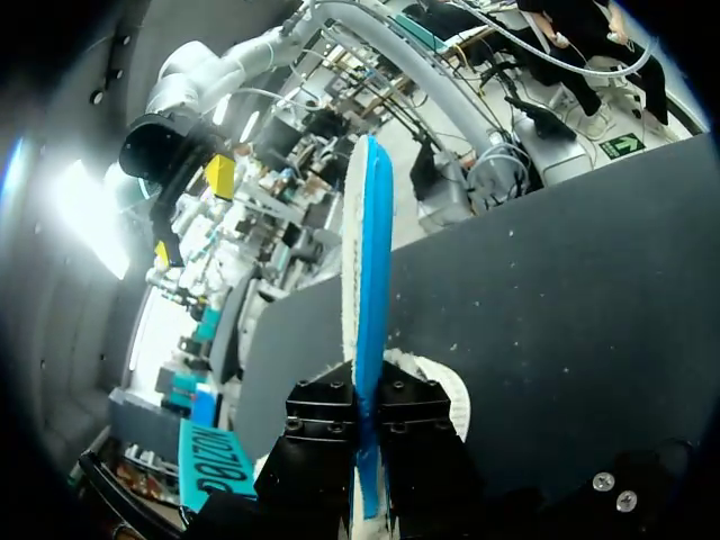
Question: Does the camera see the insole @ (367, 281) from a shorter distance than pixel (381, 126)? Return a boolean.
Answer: true

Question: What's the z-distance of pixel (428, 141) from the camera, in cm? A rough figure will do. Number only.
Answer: 97

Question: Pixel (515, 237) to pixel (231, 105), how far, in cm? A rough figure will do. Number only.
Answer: 625

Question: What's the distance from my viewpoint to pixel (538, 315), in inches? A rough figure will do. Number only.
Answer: 5

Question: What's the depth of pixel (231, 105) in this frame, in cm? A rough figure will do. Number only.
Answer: 365

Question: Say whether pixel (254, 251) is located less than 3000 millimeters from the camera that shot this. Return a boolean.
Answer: false

